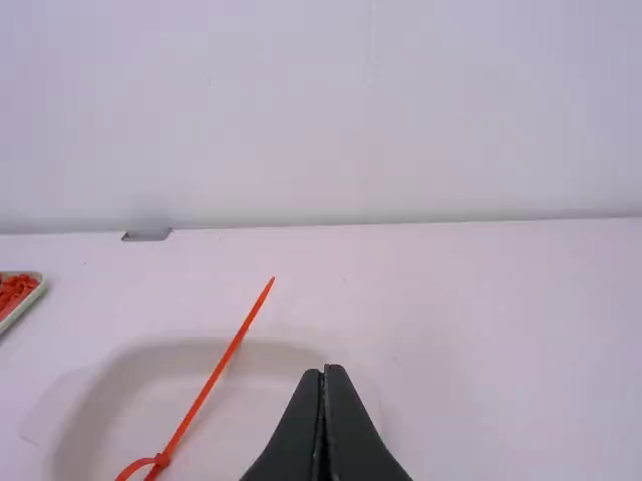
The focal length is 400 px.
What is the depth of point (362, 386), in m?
0.330
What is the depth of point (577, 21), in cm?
47.4
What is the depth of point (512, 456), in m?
0.275
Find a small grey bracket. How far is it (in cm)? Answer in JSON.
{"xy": [141, 234], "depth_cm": 57.4}
